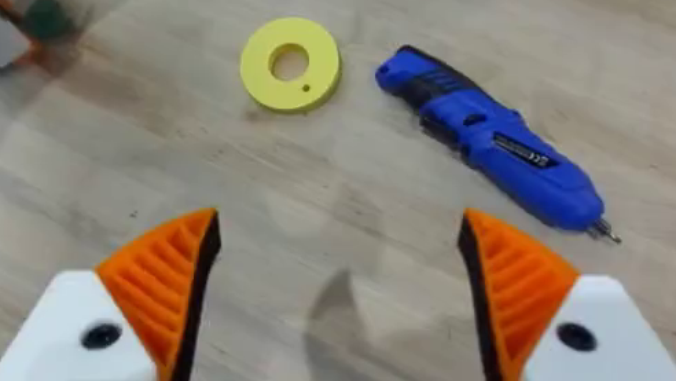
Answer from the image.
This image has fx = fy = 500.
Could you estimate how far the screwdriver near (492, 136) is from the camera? 38.3 centimeters
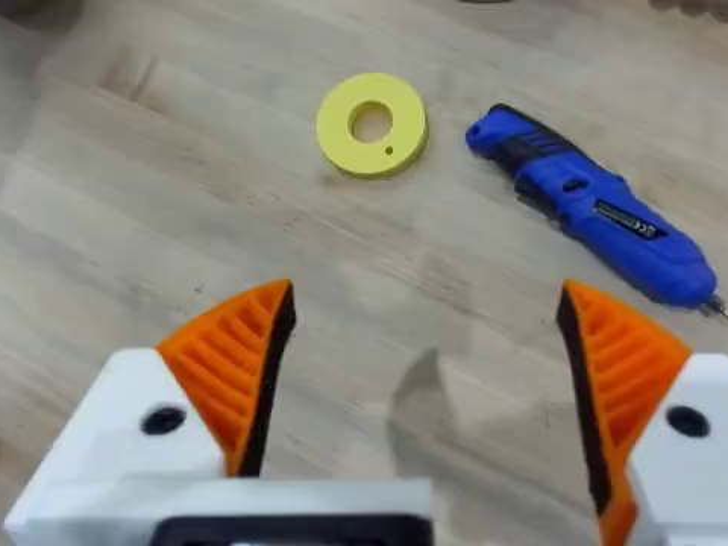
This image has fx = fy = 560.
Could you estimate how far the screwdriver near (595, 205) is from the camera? 36.7 centimeters
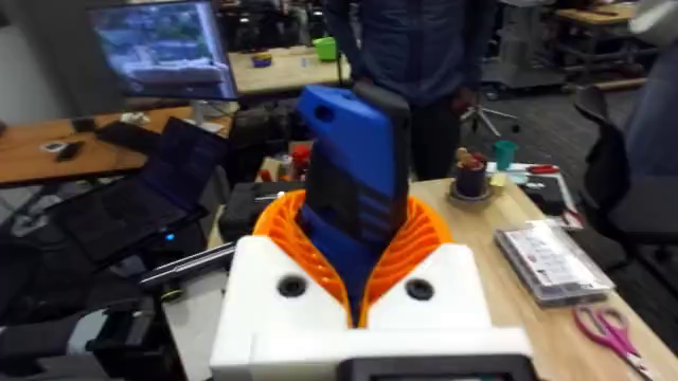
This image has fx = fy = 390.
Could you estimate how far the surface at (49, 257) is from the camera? 242.1 centimeters
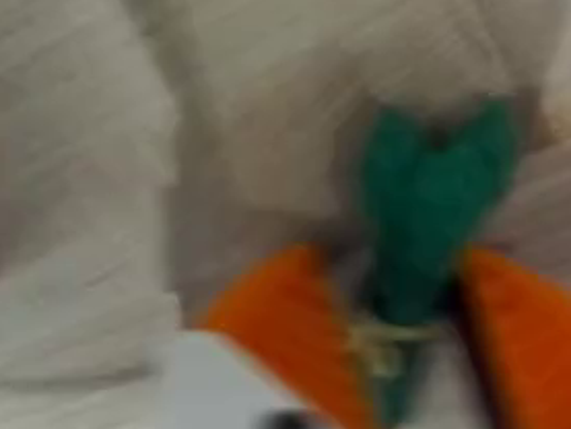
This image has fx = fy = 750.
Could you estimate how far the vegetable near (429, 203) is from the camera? 19.1 centimeters
